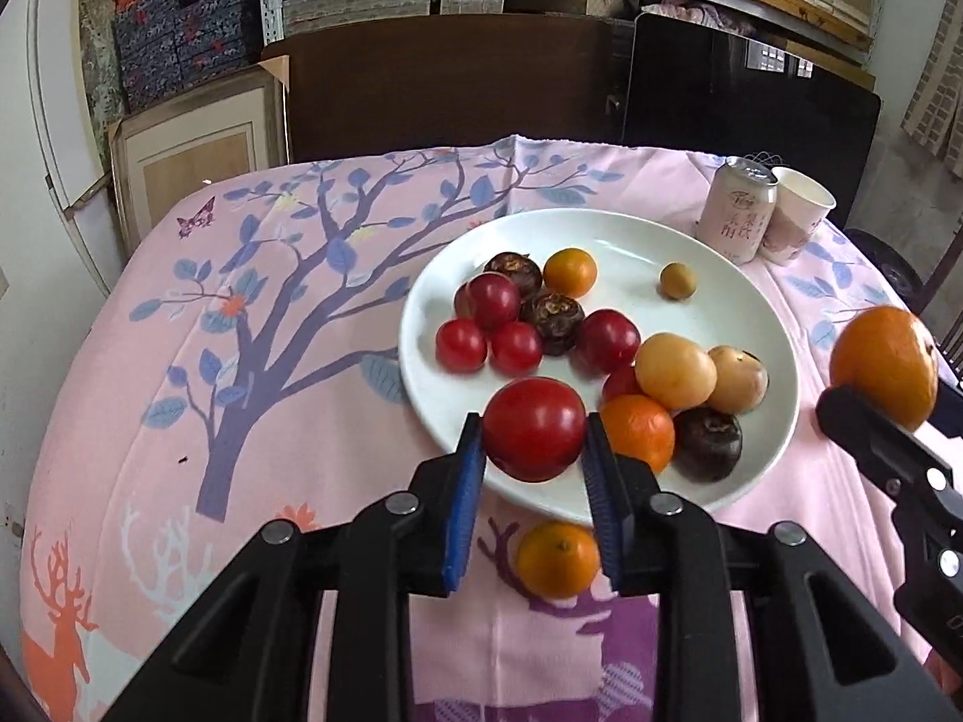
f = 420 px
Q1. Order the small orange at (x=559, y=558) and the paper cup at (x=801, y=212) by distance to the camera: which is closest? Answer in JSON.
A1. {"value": "small orange"}

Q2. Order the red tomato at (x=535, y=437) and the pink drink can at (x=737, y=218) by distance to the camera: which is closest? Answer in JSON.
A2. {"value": "red tomato"}

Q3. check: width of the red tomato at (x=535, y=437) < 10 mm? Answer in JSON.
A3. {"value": false}

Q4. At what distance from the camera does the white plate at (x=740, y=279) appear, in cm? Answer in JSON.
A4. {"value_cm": 29.5}

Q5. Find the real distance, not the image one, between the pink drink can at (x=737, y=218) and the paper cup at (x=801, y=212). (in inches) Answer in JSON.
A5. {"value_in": 2.7}

